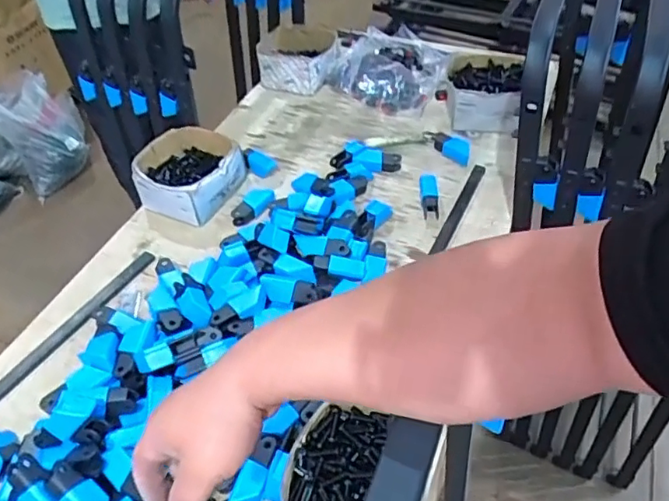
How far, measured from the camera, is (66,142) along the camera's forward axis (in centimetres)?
254.2

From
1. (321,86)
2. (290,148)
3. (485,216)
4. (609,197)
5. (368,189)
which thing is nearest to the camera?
(609,197)

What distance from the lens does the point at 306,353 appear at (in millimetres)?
366

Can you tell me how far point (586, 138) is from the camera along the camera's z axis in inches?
33.39

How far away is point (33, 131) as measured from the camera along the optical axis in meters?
2.381

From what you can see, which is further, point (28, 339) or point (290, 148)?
point (290, 148)

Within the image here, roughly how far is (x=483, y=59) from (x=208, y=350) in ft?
2.774

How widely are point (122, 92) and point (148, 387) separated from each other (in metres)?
0.709

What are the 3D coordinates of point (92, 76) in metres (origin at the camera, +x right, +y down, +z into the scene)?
(-0.513, -0.368, 1.190)

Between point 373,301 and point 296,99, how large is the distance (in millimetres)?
1027

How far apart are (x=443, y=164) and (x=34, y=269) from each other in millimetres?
1704

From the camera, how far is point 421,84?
1250 mm

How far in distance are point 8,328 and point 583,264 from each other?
6.923 feet

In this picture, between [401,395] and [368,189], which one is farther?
[368,189]

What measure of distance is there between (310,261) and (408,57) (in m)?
0.743

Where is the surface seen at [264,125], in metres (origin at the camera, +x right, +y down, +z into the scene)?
(-0.152, -0.270, 1.214)

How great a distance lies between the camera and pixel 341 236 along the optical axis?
0.863m

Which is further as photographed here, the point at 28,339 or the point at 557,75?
the point at 557,75

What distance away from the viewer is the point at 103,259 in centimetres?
92.9

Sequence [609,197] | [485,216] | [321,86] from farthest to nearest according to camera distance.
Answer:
[321,86] > [485,216] > [609,197]

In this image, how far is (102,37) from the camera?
3.643 feet

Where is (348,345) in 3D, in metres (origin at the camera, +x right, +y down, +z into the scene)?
(0.009, 0.060, 0.352)

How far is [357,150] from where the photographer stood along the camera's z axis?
1.042m
